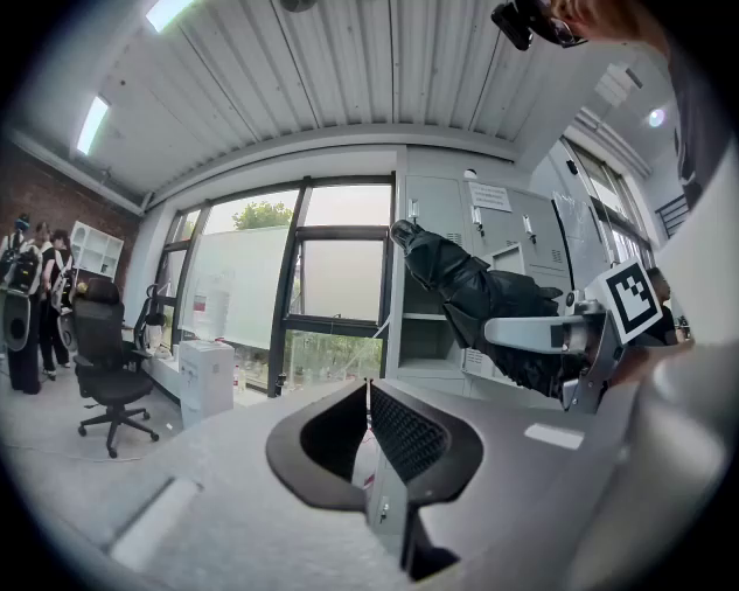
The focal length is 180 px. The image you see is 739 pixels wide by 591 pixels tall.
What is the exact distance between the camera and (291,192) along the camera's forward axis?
1.788 meters

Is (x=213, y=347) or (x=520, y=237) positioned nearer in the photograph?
(x=520, y=237)

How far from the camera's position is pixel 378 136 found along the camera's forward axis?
4.222 ft

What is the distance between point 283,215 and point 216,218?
1.184 m

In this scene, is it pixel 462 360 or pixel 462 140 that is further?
pixel 462 140

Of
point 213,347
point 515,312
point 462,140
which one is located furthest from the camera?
point 462,140

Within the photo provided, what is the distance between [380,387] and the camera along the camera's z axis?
95mm

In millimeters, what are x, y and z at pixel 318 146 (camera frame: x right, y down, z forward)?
(-506, -1474, 1395)

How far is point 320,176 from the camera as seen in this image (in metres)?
1.707

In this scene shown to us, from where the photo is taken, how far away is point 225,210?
6.138ft

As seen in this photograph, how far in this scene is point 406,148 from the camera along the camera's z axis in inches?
54.10

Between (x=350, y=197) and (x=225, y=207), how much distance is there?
1815mm

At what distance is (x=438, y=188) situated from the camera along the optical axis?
0.740 m

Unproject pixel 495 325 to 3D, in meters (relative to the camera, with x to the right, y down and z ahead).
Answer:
(0.121, 0.029, 0.148)

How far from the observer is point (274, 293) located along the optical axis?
5.132 ft

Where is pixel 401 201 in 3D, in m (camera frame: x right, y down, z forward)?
(0.145, -0.432, 0.745)

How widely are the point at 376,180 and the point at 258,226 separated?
55.83 inches

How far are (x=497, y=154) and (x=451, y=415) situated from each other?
2244mm

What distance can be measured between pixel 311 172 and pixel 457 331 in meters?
2.122

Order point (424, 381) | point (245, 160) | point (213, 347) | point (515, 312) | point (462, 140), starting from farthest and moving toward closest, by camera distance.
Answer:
point (245, 160) > point (462, 140) > point (213, 347) > point (424, 381) > point (515, 312)

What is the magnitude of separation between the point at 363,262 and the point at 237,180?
6.318 ft

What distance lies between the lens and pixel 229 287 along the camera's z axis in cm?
106.7

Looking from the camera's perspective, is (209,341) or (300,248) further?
(300,248)
